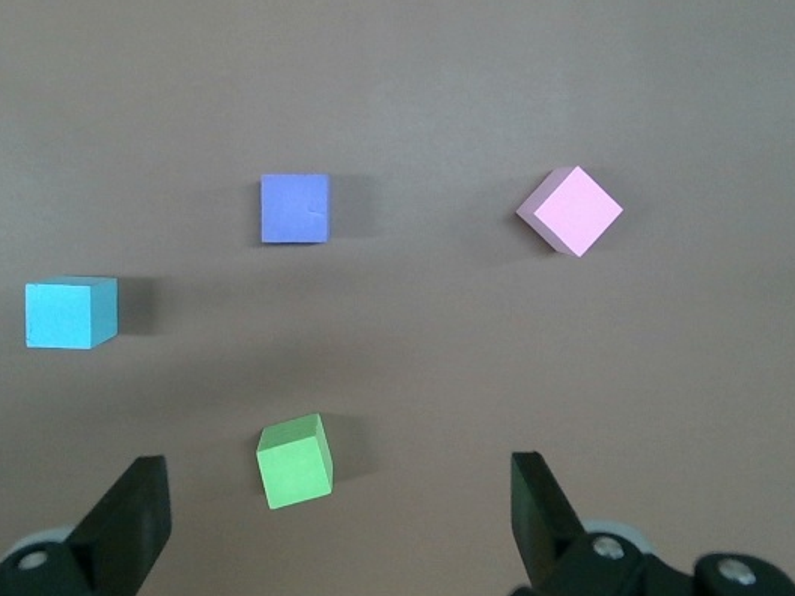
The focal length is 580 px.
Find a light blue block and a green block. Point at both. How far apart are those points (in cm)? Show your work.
Light blue block: at (70, 310), depth ≈ 52.8 cm
Green block: at (294, 458), depth ≈ 53.1 cm
Gap across the image ≈ 24.5 cm
Depth gap = 53.1 - 52.8 = 0.3 cm
Distance = sqrt(gap across the image^2 + depth gap^2) = sqrt(24.5^2 + 0.3^2) = 24.5 cm
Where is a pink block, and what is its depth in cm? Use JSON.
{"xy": [568, 209], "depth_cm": 53.3}
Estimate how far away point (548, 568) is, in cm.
11.5
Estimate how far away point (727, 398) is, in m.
0.613
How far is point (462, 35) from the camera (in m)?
0.572
